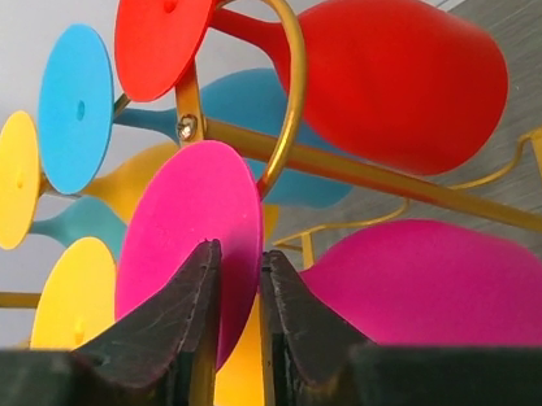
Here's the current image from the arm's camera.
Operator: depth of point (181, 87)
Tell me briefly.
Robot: Along the camera's viewing axis, point (181, 87) is 19.2 cm out.
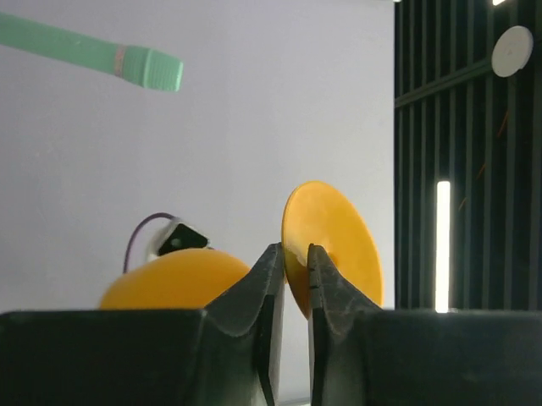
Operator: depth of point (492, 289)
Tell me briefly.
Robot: Along the camera's viewing axis, point (492, 289) is 192.9 cm out.
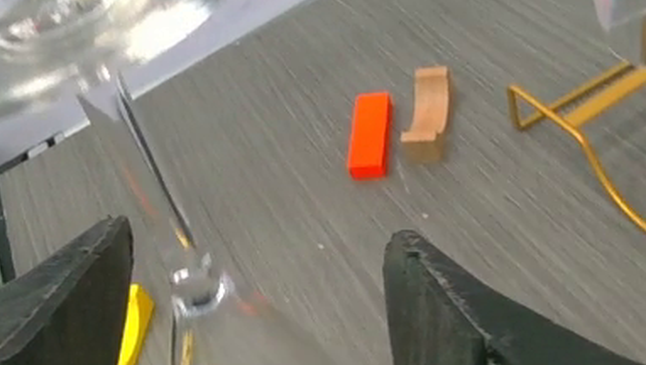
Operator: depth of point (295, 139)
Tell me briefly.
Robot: Along the camera's viewing axis, point (295, 139) is 58.4 cm out.
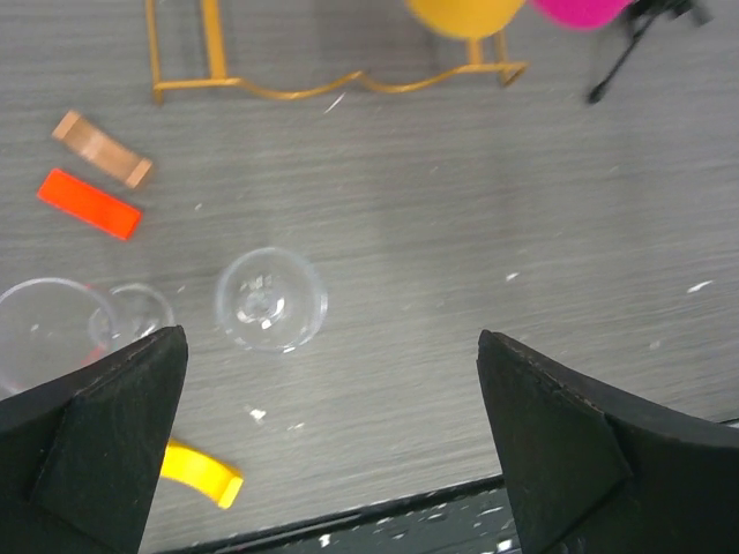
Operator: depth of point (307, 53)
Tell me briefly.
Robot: Along the camera's viewing axis, point (307, 53) is 46.4 cm out.
